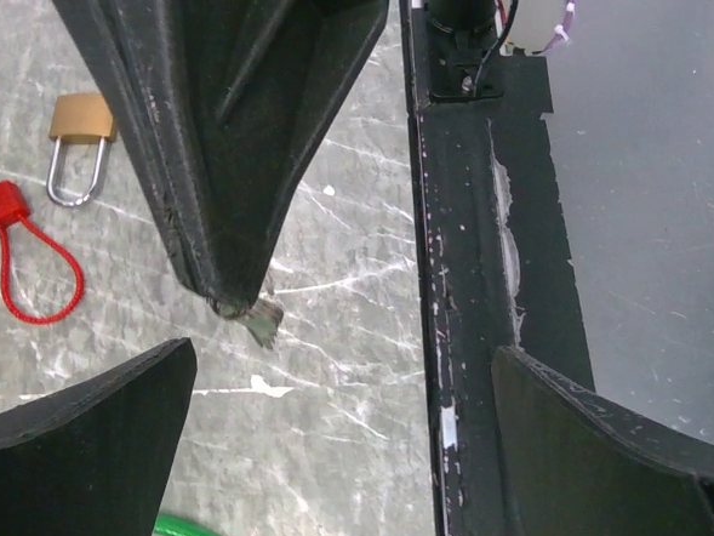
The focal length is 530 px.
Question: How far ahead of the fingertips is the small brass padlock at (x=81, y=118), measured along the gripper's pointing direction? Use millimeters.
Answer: About 341 millimeters along the axis.

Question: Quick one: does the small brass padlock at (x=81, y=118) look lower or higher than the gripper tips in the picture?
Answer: In the picture, the small brass padlock at (x=81, y=118) appears higher than the gripper tips.

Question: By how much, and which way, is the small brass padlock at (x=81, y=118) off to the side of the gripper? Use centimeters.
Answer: Estimate: 25.6 centimeters to the left.

